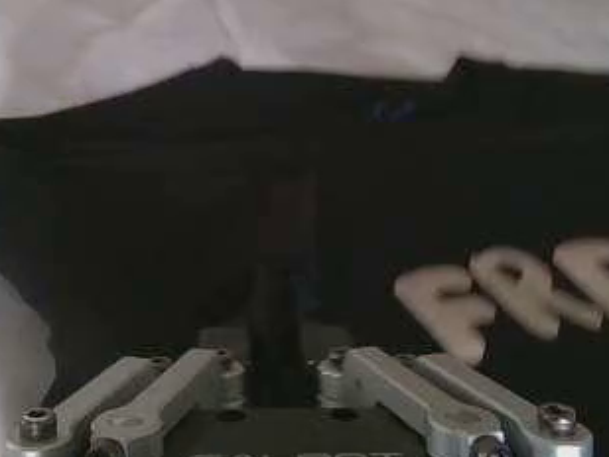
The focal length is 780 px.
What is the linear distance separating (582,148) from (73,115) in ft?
0.881

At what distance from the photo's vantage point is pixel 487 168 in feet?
1.293

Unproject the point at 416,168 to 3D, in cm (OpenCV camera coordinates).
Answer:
(5.4, -3.0, 38.7)

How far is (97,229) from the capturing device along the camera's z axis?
1.051 feet

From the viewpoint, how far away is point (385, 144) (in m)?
0.404

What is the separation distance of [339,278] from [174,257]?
0.067m

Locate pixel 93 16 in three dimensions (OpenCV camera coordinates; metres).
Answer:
(-0.147, -0.147, 0.520)

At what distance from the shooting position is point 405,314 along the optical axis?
0.305 meters

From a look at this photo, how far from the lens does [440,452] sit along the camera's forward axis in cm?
13.6

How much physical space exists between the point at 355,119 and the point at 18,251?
202mm

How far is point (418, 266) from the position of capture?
32.8cm

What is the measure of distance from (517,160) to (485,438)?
0.942ft

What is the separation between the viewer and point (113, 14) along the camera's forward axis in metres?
0.527

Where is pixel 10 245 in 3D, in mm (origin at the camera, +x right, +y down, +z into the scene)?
(-116, 7, 299)

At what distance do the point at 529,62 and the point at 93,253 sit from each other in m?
0.355

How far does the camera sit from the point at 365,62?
0.506 metres

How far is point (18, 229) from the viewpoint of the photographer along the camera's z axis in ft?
1.007

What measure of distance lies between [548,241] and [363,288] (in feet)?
0.305
